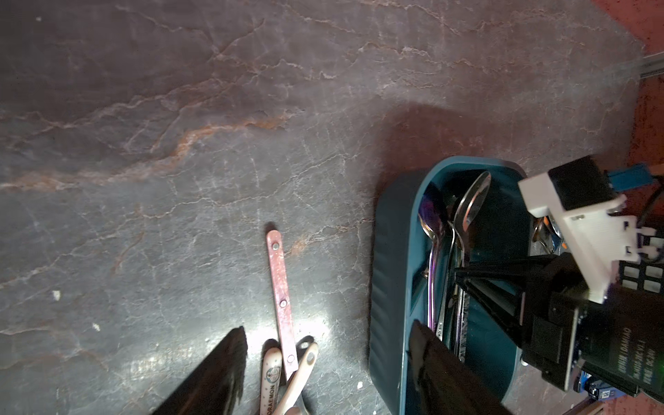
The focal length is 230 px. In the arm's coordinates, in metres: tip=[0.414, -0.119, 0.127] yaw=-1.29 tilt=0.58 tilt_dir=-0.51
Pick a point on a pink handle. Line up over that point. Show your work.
Pink handle: at (282, 287)
Going straight down, the gripper lands at: (275, 263)
Gap right in the picture ≈ 0.005 m
Gap up in the picture ≈ -0.019 m
Picture right, in the arm's axes = (cos(yaw), sin(yaw)) = (cos(-1.29), sin(-1.29)) = (0.277, -0.961)
Picture up, in the arm's axes = (-sin(yaw), cos(yaw)) = (0.961, 0.277)
Move = gap right × picture right + gap up × picture up = 0.005 × (0.277, -0.961) + (-0.019) × (0.961, 0.277) = (-0.017, -0.010) m
Goal = tip + move = (0.414, -0.119) + (-0.017, -0.010) = (0.397, -0.129) m
Distance to move = √((-0.017)² + (-0.010)²) = 0.01972 m
Lined up before moving (within 0.02 m)? 0.01972 < 0.02, so yes
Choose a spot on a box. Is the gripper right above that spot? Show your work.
Box: at (391, 269)
Going straight down, the gripper lands at: (275, 263)
Gap right in the picture ≈ 0.089 m
Gap up in the picture ≈ -0.008 m
Picture right, in the arm's axes = (cos(yaw), sin(yaw)) = (cos(-1.29), sin(-1.29)) = (0.277, -0.961)
Picture up, in the arm's axes = (-sin(yaw), cos(yaw)) = (0.961, 0.277)
Move = gap right × picture right + gap up × picture up = 0.089 × (0.277, -0.961) + (-0.008) × (0.961, 0.277) = (0.017, -0.088) m
Goal = tip + move = (0.414, -0.119) + (0.017, -0.088) = (0.431, -0.207) m
Distance to move = √(0.017² + (-0.088)²) = 0.090 m
Lined up (within 0.02 m)? 0.090 ≥ 0.02, so no
